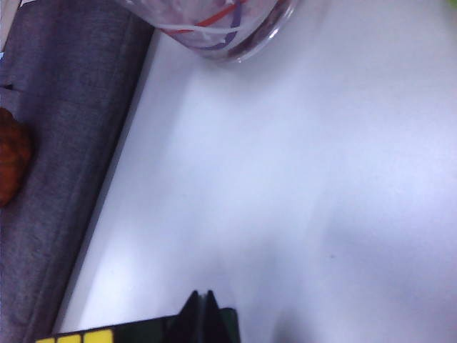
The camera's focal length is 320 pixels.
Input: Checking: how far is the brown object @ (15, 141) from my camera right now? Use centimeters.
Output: 26.2
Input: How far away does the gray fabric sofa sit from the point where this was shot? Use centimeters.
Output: 26.1
